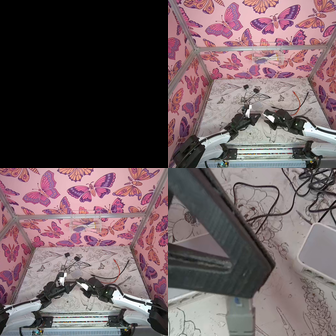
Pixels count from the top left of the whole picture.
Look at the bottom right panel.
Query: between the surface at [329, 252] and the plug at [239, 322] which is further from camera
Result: the surface at [329, 252]
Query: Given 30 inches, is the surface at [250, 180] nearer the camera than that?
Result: yes
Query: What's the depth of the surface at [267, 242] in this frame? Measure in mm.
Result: 300 millimeters
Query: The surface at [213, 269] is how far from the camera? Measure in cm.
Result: 8.3 centimeters
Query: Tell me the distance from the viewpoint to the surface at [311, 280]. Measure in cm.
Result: 27.5 centimeters
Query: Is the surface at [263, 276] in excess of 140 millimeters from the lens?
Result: no
